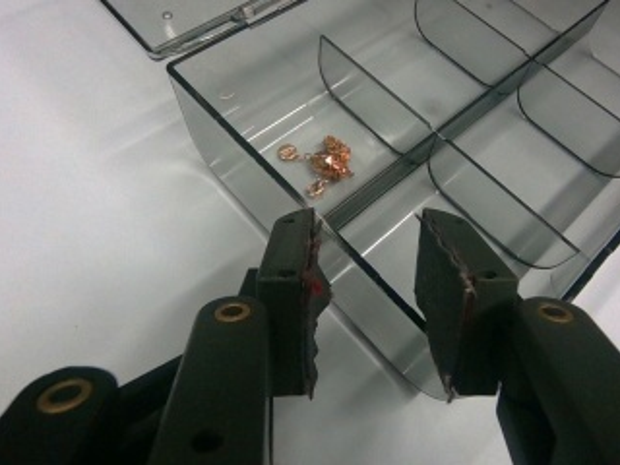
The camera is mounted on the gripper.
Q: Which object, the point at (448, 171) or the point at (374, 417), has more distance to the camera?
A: The farther one is the point at (448, 171).
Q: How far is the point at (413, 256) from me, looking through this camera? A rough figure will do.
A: 15 centimeters or so.
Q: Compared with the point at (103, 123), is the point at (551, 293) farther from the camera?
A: no
